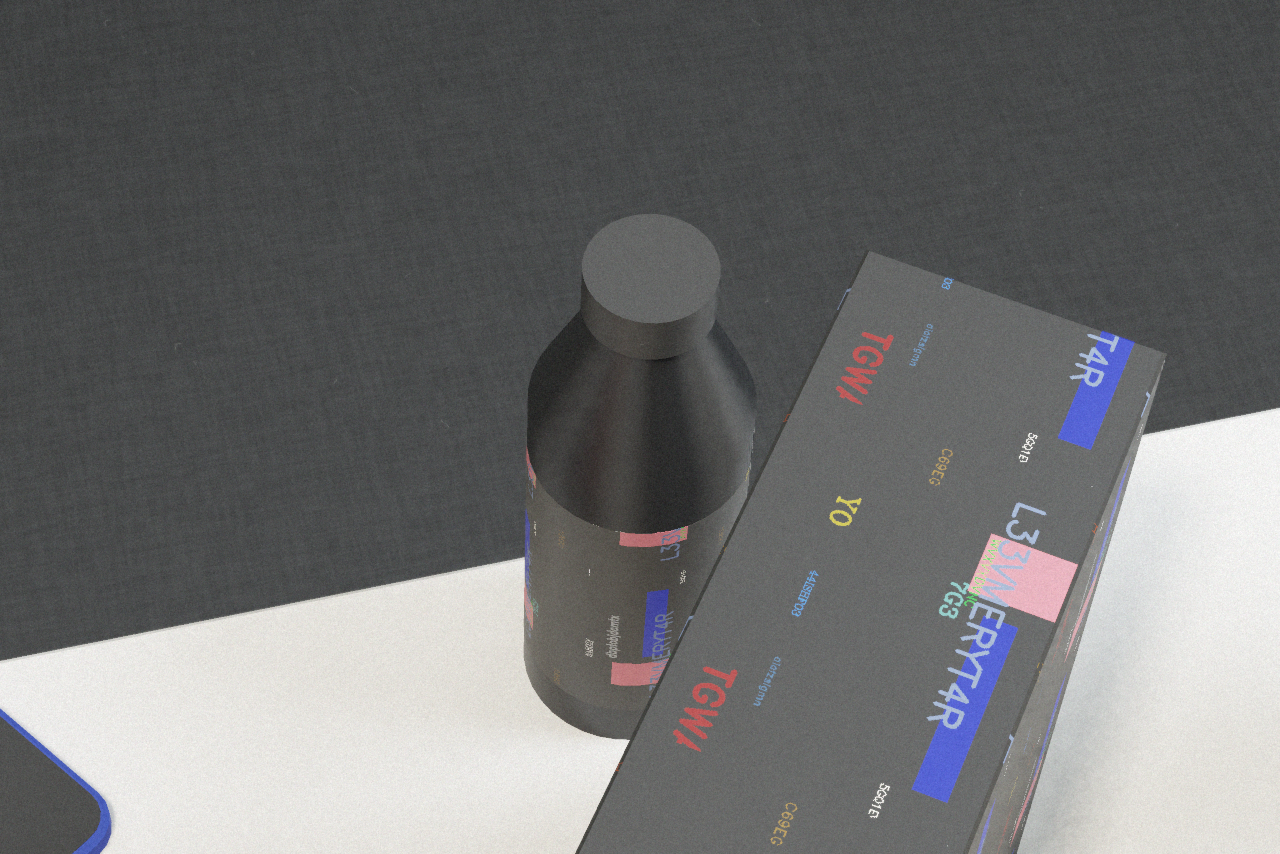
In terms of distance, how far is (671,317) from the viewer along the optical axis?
2.158ft

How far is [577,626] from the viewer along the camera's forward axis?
0.742 meters

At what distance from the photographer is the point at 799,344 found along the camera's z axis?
5.471 feet

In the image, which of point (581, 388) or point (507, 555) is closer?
point (581, 388)

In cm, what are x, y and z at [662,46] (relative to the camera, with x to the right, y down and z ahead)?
(1.3, -22.1, 178.8)

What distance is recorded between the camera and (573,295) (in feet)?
5.514

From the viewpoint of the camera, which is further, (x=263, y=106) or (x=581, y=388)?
(x=263, y=106)

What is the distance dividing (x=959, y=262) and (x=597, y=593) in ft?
3.295

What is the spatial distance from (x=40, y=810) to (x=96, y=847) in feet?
0.055

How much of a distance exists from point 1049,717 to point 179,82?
3.875ft

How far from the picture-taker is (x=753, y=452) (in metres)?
1.625

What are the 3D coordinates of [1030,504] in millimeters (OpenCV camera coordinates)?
(72, 14, 569)

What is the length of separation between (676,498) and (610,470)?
0.056ft

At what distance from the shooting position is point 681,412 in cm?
68.0

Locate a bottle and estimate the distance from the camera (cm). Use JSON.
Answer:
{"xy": [630, 470], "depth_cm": 68.7}

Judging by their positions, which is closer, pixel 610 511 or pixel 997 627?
pixel 997 627

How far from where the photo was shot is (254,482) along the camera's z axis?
1602 mm

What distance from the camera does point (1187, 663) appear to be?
0.800 metres
